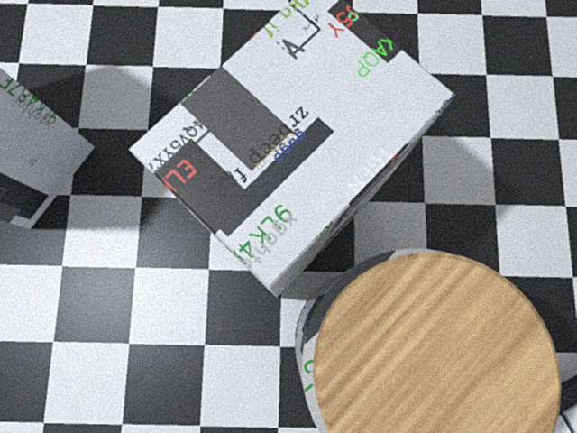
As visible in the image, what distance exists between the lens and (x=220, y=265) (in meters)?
0.30

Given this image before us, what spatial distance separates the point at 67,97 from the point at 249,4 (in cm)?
14.8

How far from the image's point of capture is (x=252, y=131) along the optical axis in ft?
0.50

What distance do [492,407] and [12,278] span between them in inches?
11.42

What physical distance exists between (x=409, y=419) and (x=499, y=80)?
271mm

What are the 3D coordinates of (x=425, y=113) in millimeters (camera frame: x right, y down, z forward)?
(47, -35, 154)

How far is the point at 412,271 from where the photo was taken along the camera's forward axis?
6.05 inches

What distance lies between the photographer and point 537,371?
0.485 feet

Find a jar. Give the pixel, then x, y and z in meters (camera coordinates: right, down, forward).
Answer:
[425,350], at (0.045, 0.044, 0.149)

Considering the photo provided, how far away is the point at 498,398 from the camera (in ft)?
0.48

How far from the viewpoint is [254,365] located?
0.29 m

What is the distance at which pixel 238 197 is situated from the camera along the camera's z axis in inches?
5.83

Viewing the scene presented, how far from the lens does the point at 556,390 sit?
14.7 centimetres

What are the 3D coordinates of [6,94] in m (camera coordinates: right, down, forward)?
(-0.138, -0.060, 0.221)

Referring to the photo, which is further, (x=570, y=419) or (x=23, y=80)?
(x=23, y=80)

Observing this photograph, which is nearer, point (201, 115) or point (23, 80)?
point (201, 115)

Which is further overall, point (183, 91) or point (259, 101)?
point (183, 91)

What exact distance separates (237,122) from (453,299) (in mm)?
94
